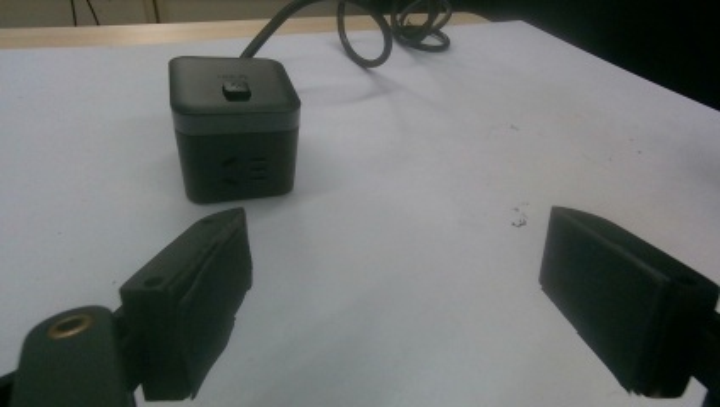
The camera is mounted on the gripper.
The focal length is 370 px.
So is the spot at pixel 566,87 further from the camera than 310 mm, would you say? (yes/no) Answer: Yes
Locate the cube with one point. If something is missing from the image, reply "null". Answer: 235,128
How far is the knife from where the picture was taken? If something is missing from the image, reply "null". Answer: null
